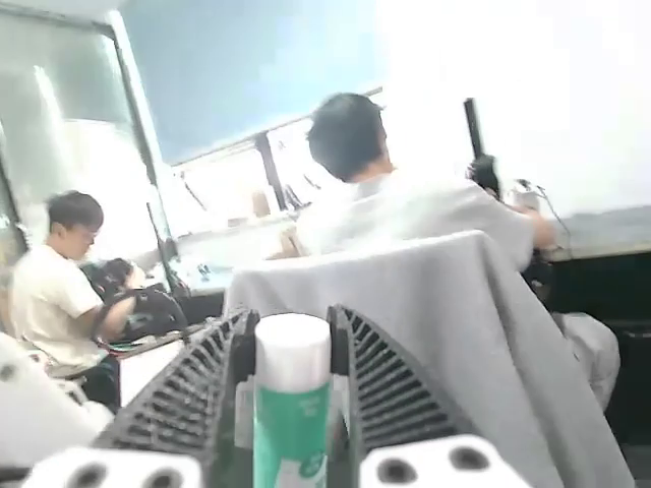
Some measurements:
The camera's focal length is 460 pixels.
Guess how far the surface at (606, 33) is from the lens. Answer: approximately 5 ft
